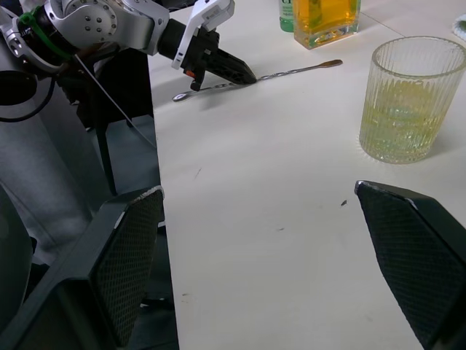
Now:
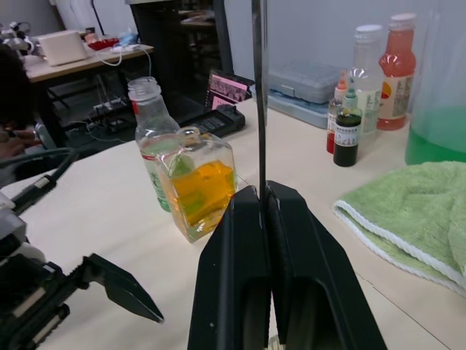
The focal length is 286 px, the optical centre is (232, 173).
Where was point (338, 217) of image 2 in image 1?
[456, 34]
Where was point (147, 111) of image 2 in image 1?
out of view
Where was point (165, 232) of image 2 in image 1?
[285, 44]
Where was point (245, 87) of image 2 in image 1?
out of view
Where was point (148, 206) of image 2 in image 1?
[270, 29]
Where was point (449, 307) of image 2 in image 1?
out of view
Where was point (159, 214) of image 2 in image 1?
[279, 33]
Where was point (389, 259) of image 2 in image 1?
out of view
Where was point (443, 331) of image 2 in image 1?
out of view
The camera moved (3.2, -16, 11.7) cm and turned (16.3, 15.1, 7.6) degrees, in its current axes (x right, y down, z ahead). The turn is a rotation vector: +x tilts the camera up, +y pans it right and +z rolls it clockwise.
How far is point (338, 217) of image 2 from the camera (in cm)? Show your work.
Match in image 1: (456, 34)
Lens distortion: small
With the camera's turn undone = (456, 34) rotated by (-16.3, -15.1, -7.6) degrees = (329, 119)
Parallax in y = 119 - 217 = -98 px
Pixels from centre = 119 - 173 = -54 px
Depth = (focal length * move down - pixels from centre * move ahead) / parallax = (286 * (-16) - (-54) * 11.7) / (-98) = (-4576 - (-631.8)) / (-98) = -3944.2 / (-98) = 40.2 cm
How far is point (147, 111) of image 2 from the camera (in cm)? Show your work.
Match in image 1: out of view, so can't triangulate
Depth ≈ 36.4 cm
